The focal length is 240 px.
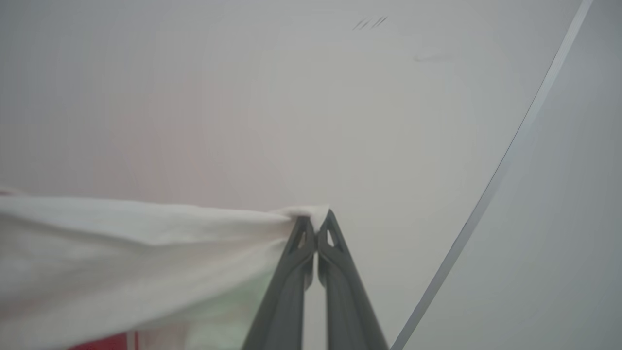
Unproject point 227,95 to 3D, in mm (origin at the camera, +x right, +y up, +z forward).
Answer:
(-137, 129, 393)

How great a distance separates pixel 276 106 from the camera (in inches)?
15.45

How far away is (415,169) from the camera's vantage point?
0.39 m

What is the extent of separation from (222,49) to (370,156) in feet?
0.99

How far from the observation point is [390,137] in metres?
0.39

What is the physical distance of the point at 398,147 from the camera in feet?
1.28

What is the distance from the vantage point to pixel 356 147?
39.4cm

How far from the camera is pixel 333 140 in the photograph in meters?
0.39

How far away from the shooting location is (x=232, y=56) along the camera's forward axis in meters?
0.39

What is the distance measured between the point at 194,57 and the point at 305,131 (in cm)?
22.2

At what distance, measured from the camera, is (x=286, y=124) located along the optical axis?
15.55 inches

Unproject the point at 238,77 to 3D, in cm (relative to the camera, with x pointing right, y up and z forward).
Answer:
(-11.8, 15.8, 39.1)

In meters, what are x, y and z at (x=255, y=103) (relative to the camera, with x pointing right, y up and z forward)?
(-0.090, 0.116, 0.394)

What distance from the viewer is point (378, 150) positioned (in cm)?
39.2
